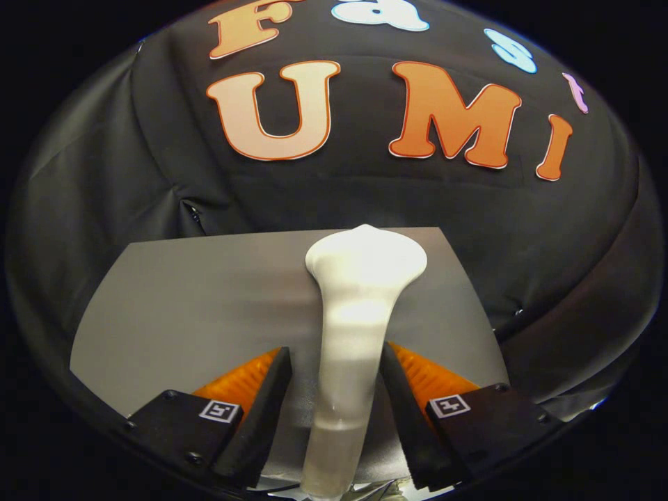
Question: which one closer to camera, the surface at (468, 215) or the surface at (212, 198)?
[A] the surface at (468, 215)
[B] the surface at (212, 198)
Answer: A

Question: I'd like to know which is nearer the camera: the surface at (390, 145) or the surface at (417, 101).
[A] the surface at (390, 145)
[B] the surface at (417, 101)
Answer: B

Question: depth from camera for the surface at (339, 166)
[A] 2.9 inches
[B] 5.8 inches
[C] 23.0 inches
[D] 11.5 inches
Answer: C

Question: What's the range from the camera to the surface at (503, 174)?
[A] 32.0 inches
[B] 19.1 inches
Answer: B

Question: how far away is the surface at (196, 122) from the camera in this shot
[A] 34.8 inches
[B] 19.8 inches
[C] 11.3 inches
[D] 6.4 inches
Answer: B

Question: Measure how far the surface at (339, 166) and the surface at (468, 215) are from each other.
[A] 9.5 inches
[B] 16.5 inches
Answer: B

Question: Estimate the true distance between the surface at (390, 145) and the surface at (503, 174).
[A] 7.4 inches
[B] 13.7 inches
Answer: B

Question: What's the as-the-crow-flies distance from the surface at (212, 198) to the surface at (196, 122)?
[A] 6.2 inches
[B] 13.0 inches
Answer: B

